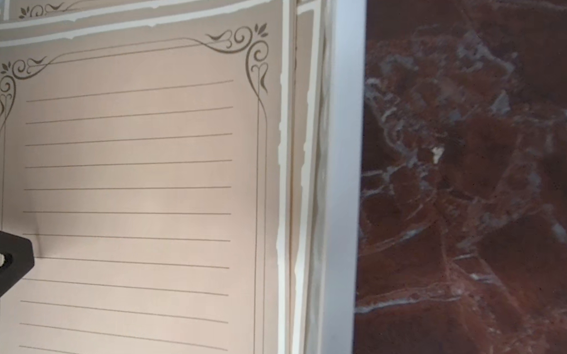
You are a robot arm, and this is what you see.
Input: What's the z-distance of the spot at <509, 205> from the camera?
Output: approximately 0.167 meters
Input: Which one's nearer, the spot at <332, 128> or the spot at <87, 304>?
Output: the spot at <332, 128>
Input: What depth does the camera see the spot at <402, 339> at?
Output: approximately 0.166 meters
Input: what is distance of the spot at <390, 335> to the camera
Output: approximately 0.167 meters
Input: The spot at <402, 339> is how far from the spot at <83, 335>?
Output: approximately 0.160 meters
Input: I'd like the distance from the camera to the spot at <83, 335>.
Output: approximately 0.182 meters
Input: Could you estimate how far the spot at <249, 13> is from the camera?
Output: approximately 0.185 meters
